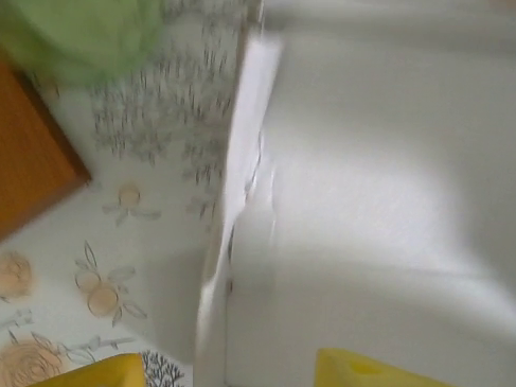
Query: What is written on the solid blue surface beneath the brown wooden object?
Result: The surface is whitish with a floral pattern.
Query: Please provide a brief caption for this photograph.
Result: A white box on a patterned surface
Query: Operator check: the point at (81, 14) left or right of TCP? Format: JSON
Result: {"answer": "left"}
Query: What's the forward offset of the point at (81, 14) from the fingertips along the tool axis in centimetres? Format: JSON
Result: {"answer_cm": 3.9}
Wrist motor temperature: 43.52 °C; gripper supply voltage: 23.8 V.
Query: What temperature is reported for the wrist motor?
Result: The reported wrist motor temperature is 43.52 °C.
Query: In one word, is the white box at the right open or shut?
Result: Open
